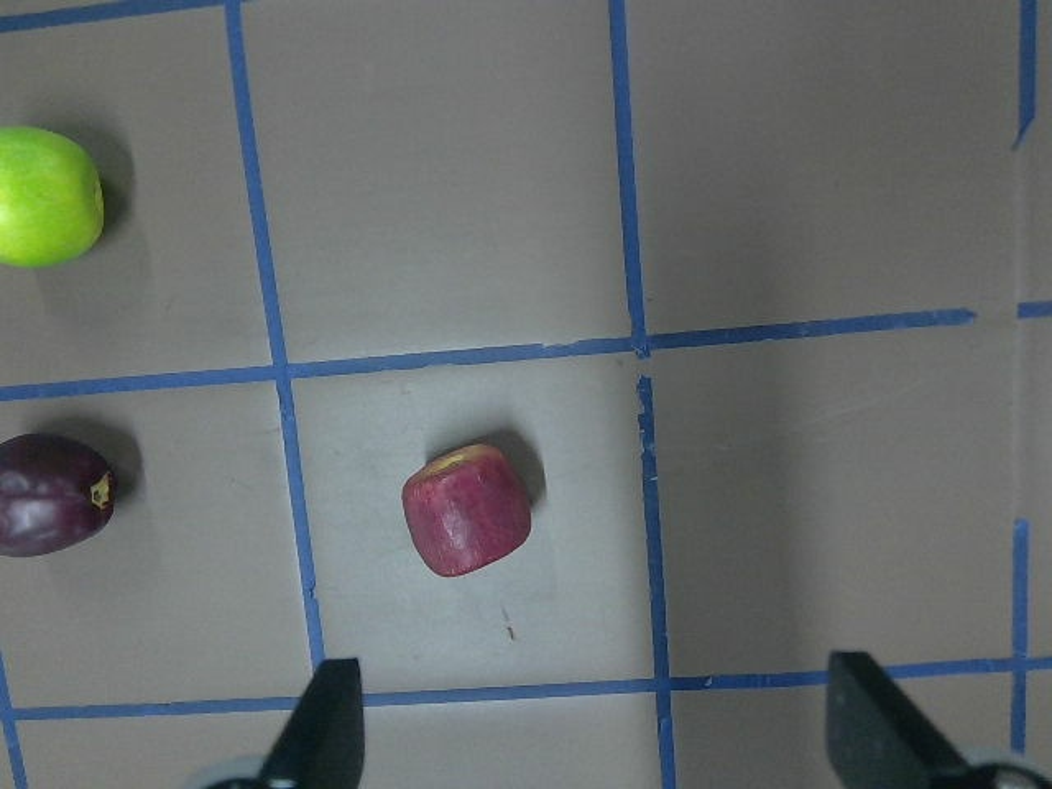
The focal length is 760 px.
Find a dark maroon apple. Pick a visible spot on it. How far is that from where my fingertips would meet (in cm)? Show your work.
Where the fingertips would meet: at (589, 671), depth ≈ 16.0 cm
Dark maroon apple: at (56, 484), depth ≈ 47.0 cm
Forward = object depth − fingertip depth = 47.0 − 16.0 = 31.0 cm
Right of the fingertips ≈ -30.5 cm
Down from the fingertips ≈ -0.4 cm
Total distance = √(forward² + right² + down²) = √(31.0² + (-30.5)² + (-0.4)²) = 43.5 cm
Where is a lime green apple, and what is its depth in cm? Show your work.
Position in the image: (50, 176)
Edge pixels: (51, 132), (51, 263)
Size in pixels = 263 − 132 = 131 px
Physical size ≈ 7.7 cm
Distance from the camera = focal length × physical size ÷ size in pixels = 760 × 7.7 ÷ 131 = 44.7 cm
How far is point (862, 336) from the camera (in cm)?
48.4
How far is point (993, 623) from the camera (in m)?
0.509
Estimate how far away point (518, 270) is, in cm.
49.0
